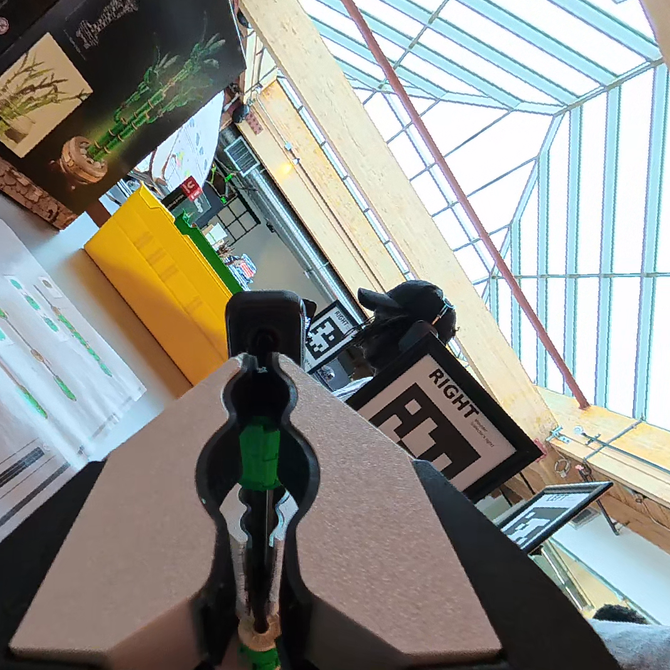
Out of the plain green cylinder @ x=257, y=454 and the black set box @ x=82, y=41, closest to the camera is the plain green cylinder.
Of the spot at x=468, y=655 and the spot at x=89, y=67, the one farther from the camera is the spot at x=89, y=67.
Looking at the spot at x=74, y=594 and the spot at x=640, y=94, the one further back is the spot at x=640, y=94.
Of the spot at x=466, y=432 and the spot at x=190, y=630, the one nearer the lens is the spot at x=190, y=630.
Seen from the camera, the spot at x=612, y=20 lies at a depth of 541 cm.
The distance of the plain green cylinder @ x=257, y=454 from the black set box @ x=82, y=41 is about 41 cm.
